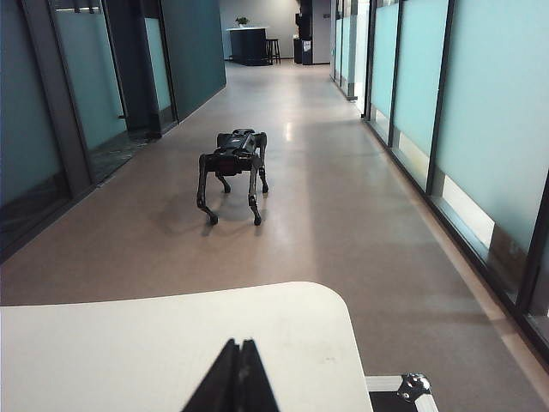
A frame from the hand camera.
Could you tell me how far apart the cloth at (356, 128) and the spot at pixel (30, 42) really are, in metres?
not in this picture

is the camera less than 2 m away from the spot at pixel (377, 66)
no

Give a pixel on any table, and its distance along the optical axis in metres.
(128, 343), 0.35 m

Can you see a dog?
yes

